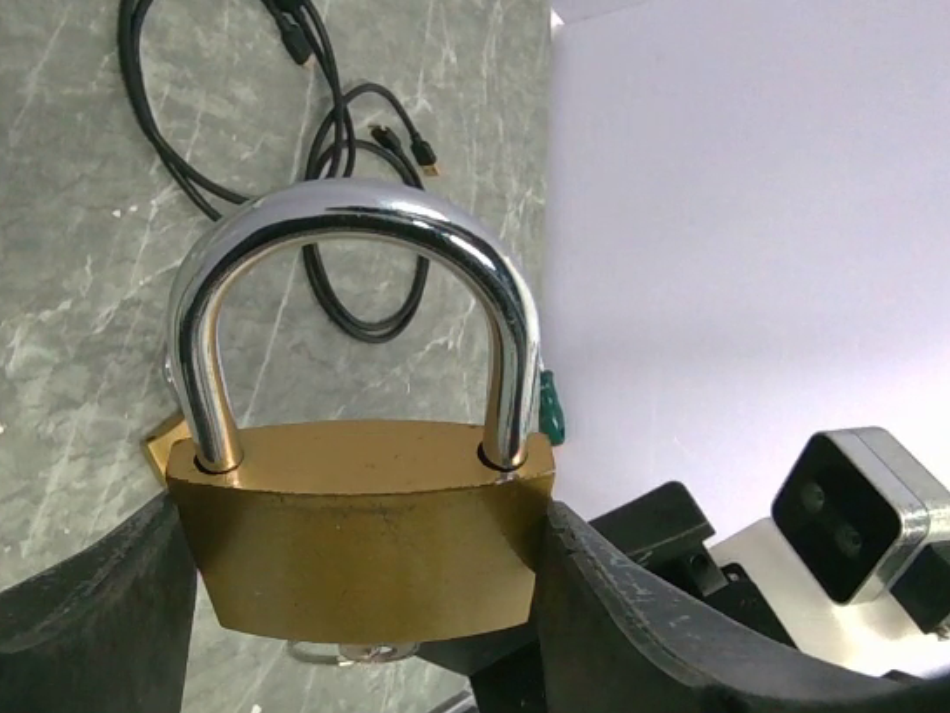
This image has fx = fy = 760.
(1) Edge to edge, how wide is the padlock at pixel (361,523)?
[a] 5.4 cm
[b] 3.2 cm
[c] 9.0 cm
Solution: a
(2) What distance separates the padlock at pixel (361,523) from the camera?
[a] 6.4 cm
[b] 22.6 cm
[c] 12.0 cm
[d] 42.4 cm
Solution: c
